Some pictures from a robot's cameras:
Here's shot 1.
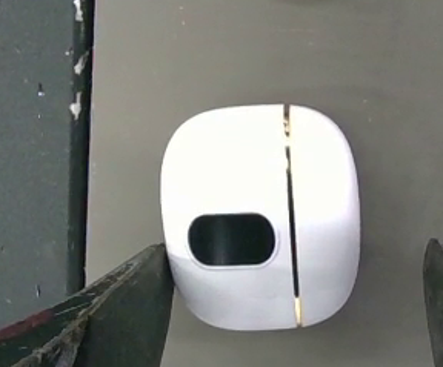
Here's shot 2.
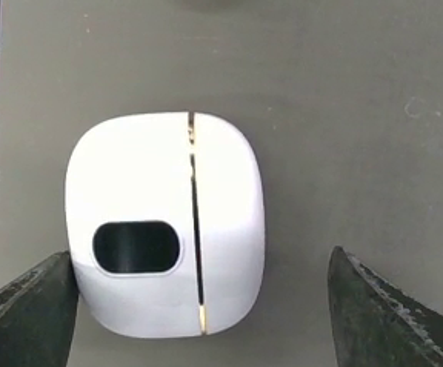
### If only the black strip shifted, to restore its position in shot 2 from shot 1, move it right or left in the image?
left

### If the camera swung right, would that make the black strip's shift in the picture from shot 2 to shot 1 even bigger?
no

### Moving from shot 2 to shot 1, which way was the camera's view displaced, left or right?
left

